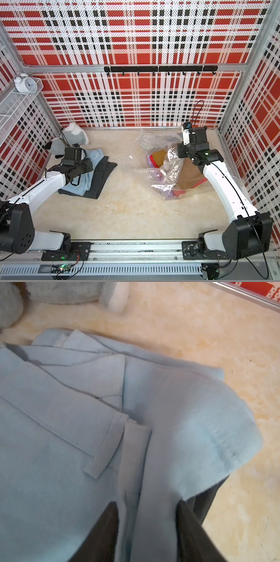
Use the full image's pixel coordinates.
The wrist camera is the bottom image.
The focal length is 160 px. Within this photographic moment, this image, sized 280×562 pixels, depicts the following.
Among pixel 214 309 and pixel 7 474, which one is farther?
pixel 214 309

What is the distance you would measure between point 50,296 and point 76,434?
0.558ft

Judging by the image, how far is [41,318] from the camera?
0.748 feet

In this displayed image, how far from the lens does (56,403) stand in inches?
6.71

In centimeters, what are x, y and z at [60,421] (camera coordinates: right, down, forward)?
(-8.1, 0.0, 16.4)

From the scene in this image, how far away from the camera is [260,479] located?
0.228 meters

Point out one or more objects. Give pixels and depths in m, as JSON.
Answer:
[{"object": "light blue trousers", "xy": [28, 451], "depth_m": 0.157}]

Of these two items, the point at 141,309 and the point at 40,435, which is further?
the point at 141,309

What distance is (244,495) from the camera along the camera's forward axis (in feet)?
0.720

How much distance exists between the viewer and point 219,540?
0.202 m

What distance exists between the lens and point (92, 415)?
0.167 m

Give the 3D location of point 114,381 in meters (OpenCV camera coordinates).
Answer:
(-0.029, -0.044, 0.183)

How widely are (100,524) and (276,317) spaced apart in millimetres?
453

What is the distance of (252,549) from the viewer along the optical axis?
0.676 feet

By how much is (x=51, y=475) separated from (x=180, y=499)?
0.414ft

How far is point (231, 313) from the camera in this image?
0.960ft

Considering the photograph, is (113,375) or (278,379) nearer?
(113,375)

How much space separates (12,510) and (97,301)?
0.907 feet
